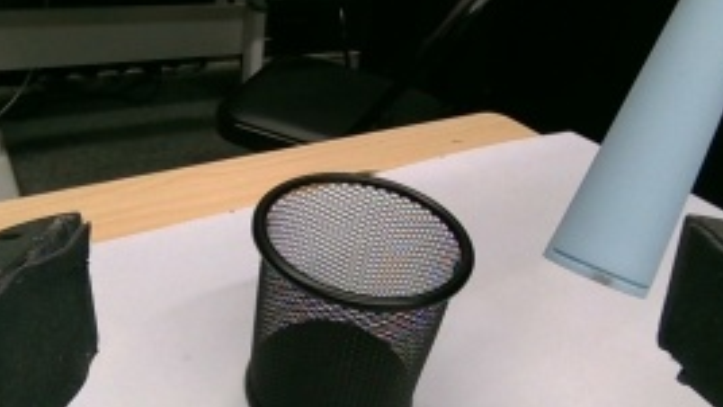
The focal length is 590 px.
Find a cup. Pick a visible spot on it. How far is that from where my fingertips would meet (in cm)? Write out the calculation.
Where the fingertips would meet: pixel (389, 273), depth ≈ 11.4 cm
Cup: pixel (365, 249), depth ≈ 29.0 cm
Ahead = object depth - fingertip depth = 29.0 - 11.4 = 17.6 cm
Right of the fingertips ≈ 0.3 cm
Down from the fingertips ≈ 0.0 cm
Distance = √(ahead² + right² + down²) = √(17.6² + 0.3² + 0.0²) = 17.6 cm
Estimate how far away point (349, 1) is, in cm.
201.6
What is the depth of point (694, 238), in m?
0.086
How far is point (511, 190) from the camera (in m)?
0.488
